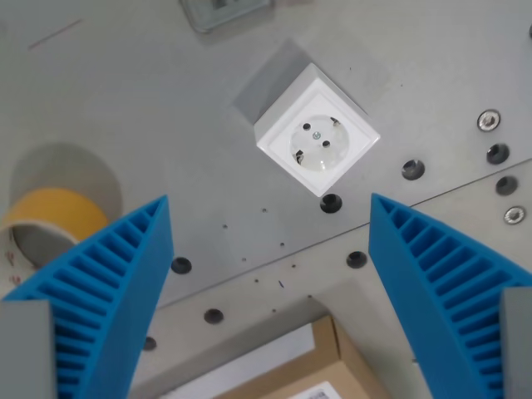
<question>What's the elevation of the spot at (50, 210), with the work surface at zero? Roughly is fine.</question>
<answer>0.04 metres</answer>
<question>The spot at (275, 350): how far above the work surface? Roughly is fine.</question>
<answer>0.02 metres</answer>
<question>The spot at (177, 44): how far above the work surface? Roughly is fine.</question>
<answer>0.00 metres</answer>
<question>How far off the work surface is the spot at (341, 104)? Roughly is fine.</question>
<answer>0.05 metres</answer>
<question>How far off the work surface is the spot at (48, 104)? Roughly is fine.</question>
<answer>0.00 metres</answer>
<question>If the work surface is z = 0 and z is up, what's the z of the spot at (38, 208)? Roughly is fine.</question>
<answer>0.04 metres</answer>
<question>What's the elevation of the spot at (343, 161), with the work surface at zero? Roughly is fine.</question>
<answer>0.05 metres</answer>
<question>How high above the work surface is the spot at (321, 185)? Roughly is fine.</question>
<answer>0.05 metres</answer>
